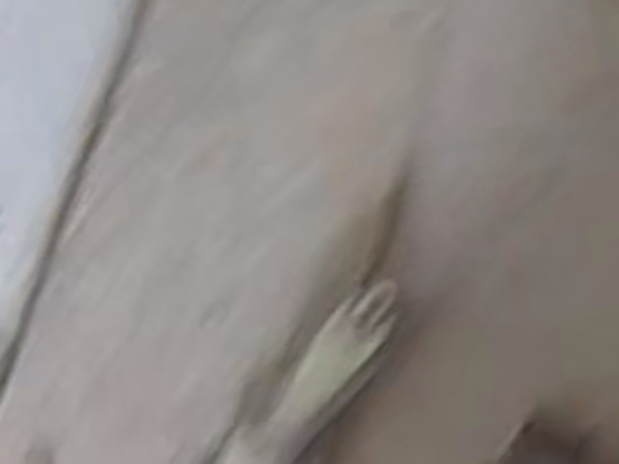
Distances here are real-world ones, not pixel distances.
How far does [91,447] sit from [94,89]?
17.4cm

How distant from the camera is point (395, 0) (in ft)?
2.115

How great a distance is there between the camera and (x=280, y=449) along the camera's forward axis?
1.827 feet

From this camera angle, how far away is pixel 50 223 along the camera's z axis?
2.012ft

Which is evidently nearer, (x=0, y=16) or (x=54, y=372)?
(x=0, y=16)

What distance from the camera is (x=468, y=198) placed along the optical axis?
0.602 metres

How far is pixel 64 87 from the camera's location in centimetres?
59.1

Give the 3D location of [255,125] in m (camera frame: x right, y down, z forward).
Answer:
(-0.026, -0.052, 0.615)

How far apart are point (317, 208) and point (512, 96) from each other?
0.115 m

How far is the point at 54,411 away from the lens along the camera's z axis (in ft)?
1.915

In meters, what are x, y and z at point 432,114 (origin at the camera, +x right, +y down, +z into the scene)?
(0.061, -0.059, 0.620)

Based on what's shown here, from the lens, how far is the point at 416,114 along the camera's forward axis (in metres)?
0.620

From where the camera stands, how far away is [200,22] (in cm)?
64.1

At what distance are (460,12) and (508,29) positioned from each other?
0.026m

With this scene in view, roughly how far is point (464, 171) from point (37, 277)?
0.692 ft

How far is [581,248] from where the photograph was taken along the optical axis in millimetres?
591

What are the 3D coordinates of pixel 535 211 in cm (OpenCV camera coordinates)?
(10.8, -1.0, 59.7)

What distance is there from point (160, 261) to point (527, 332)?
0.176 meters

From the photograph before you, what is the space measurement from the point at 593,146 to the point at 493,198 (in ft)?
0.187

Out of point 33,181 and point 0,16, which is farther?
point 33,181
